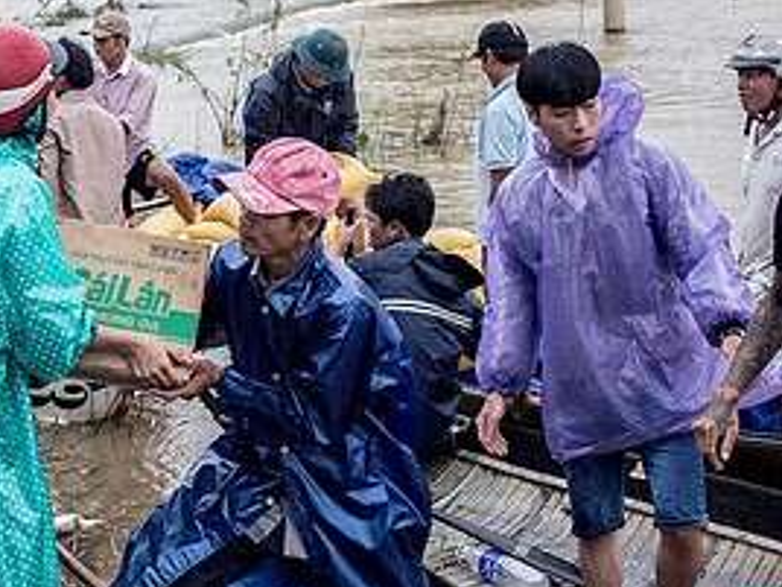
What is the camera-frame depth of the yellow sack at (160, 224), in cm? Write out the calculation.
Opposite edges: (134, 218), (187, 224)
Actual span across the view ≈ 27.8 cm
Apparent span = √((187 - 134)² + (224 - 218)²) = 53 px
Focal length ≈ 1670 px
Depth = focal length × actual span / apparent span = 1670 × 27.8 / 53 = 876.0 cm
